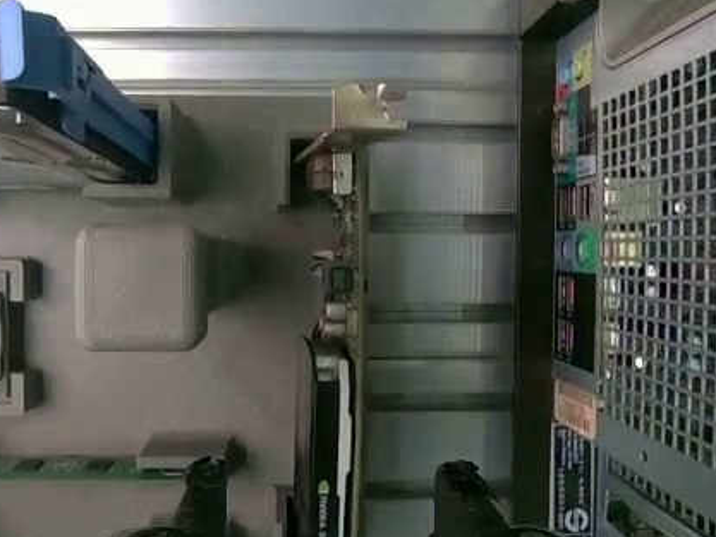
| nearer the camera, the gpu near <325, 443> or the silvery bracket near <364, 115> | silvery bracket |
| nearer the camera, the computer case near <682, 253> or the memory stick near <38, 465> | computer case |
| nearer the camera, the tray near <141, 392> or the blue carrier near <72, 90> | blue carrier |
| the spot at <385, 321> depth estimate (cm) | 30.1 |
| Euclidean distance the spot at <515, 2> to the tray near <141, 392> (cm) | 23.4 |
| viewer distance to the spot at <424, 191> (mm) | 300 |
